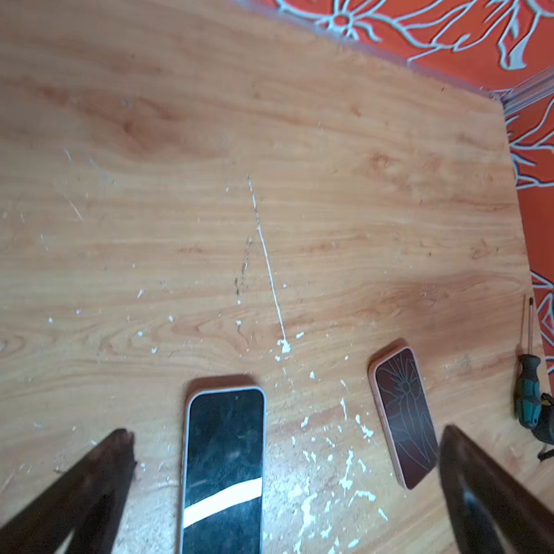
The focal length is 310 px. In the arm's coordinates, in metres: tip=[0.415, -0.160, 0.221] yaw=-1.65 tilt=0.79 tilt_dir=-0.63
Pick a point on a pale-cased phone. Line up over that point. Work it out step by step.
Pale-cased phone: at (224, 460)
Where the gripper would land: (167, 370)
Offset right in the picture ≈ 0.051 m
Offset up in the picture ≈ -0.073 m
Picture right, in the arm's axes = (cos(yaw), sin(yaw)) = (cos(-1.65), sin(-1.65)) = (-0.079, -0.997)
Picture up, in the arm's axes = (-sin(yaw), cos(yaw)) = (0.997, -0.079)
Move = offset right × picture right + offset up × picture up = 0.051 × (-0.079, -0.997) + (-0.073) × (0.997, -0.079) = (-0.077, -0.045) m
Goal = tip + move = (0.415, -0.160) + (-0.077, -0.045) = (0.338, -0.205) m
Distance to move = √((-0.077)² + (-0.045)²) = 0.089 m
Lined up already (within 0.02 m)? 0.089 ≥ 0.02, so no
